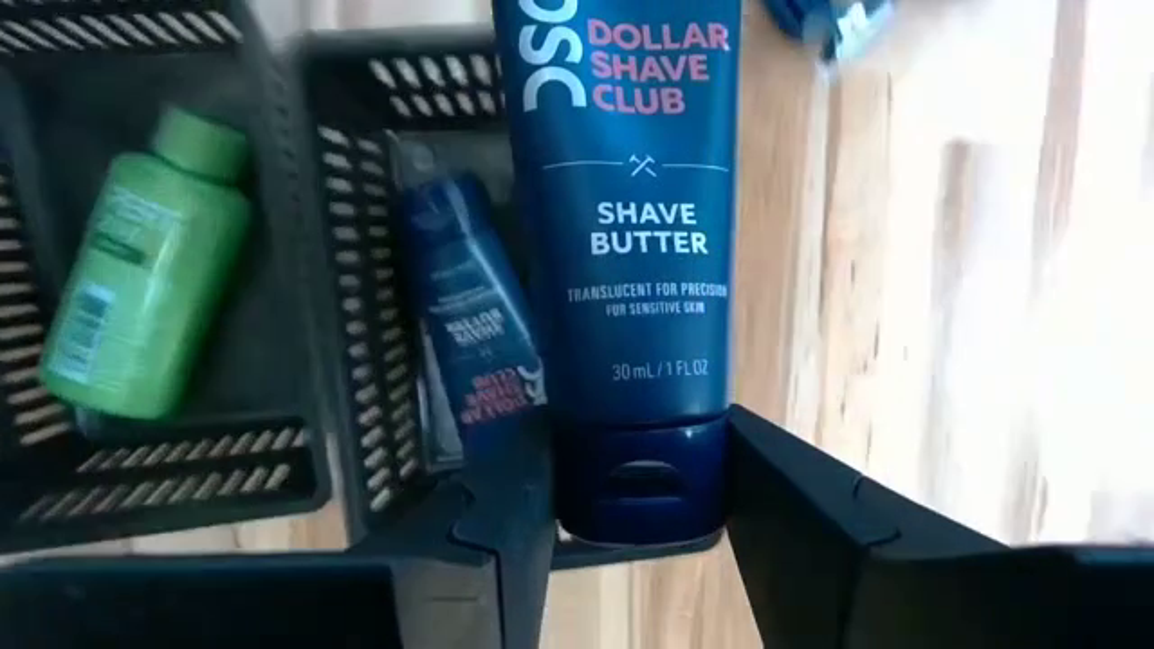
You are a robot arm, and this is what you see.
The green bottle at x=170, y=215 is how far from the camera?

I'd say 17.1 centimeters.

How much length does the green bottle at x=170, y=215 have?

About 9.4 centimeters, I think.

